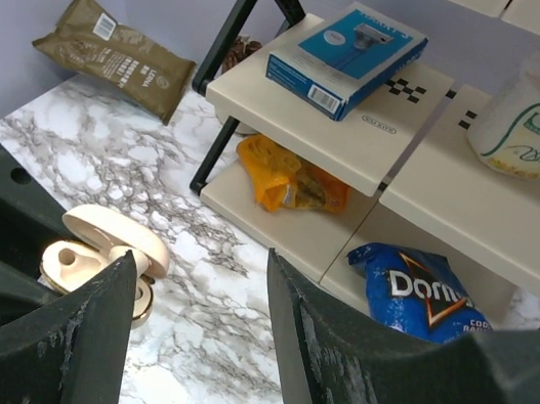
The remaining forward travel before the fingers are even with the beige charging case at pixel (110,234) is 0.9 inches.
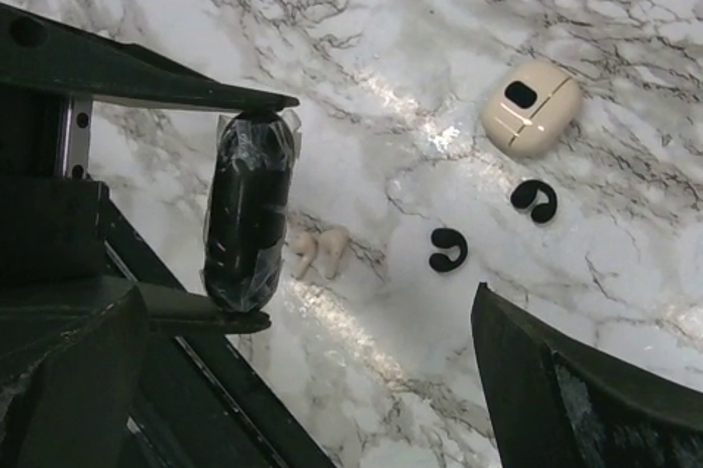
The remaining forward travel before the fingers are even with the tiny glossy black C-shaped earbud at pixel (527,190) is 5.9 inches.
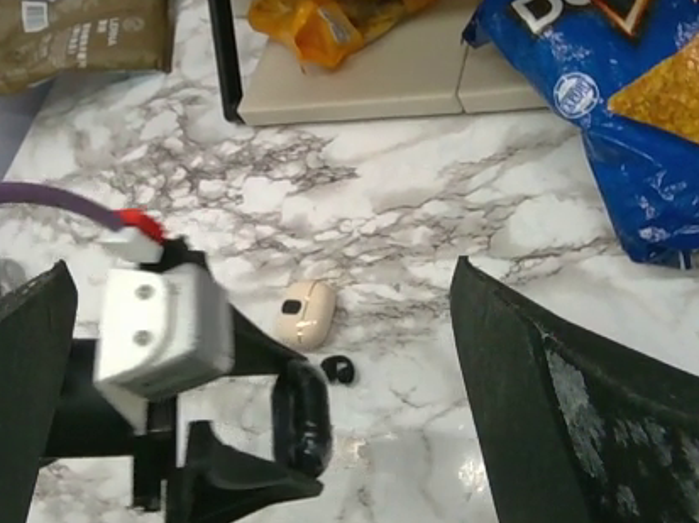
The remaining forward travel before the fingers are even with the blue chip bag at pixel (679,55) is 9.9 inches.
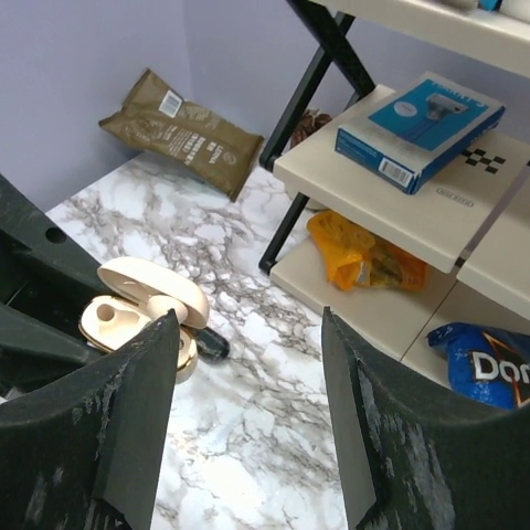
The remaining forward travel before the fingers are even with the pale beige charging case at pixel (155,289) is 1.1 inches.
